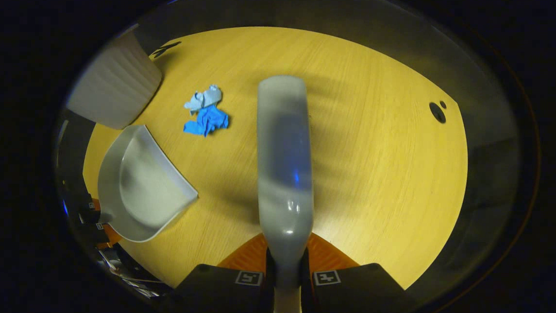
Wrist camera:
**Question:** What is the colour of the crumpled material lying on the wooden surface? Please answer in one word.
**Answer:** Blue

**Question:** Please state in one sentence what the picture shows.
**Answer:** The picture shows a gripper with a long, pale object in front of it above a wooden surface, on which crumpled blue scraps, a pale scoop and a ribbed container can be seen.

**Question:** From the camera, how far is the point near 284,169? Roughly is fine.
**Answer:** Approx. 4 in.

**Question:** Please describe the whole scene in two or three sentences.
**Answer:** A wrist or gripper camera looks down on a wooden surface, with a long, pale, rounded object extending up the middle of the view between the gripper's orange and black parts. To the left are crumpled pieces of blue material, a pale dustpan-like scoop and a light ribbed container. The surroundings beyond the surface are dark.

